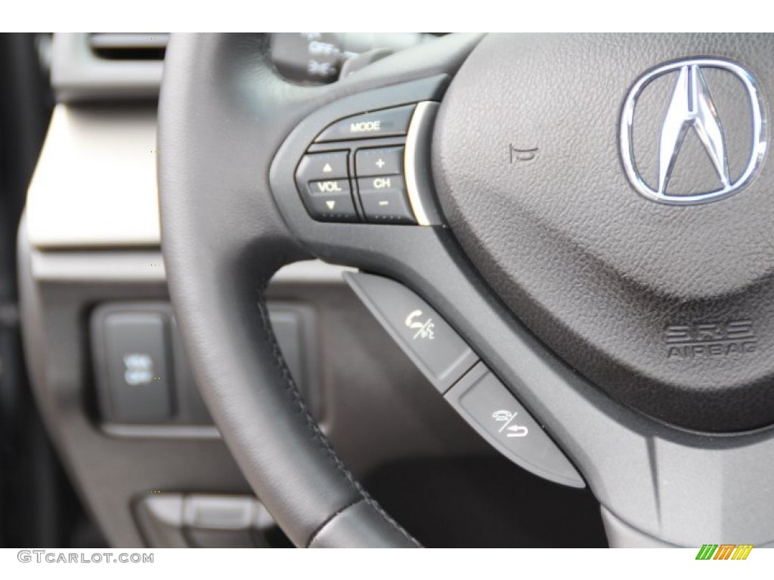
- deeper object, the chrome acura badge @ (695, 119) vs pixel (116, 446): pixel (116, 446)
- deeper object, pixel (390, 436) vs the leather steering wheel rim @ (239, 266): pixel (390, 436)
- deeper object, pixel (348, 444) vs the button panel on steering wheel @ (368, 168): pixel (348, 444)
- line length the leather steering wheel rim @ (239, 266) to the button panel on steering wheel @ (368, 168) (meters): 0.059
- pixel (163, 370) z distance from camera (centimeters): 70.3
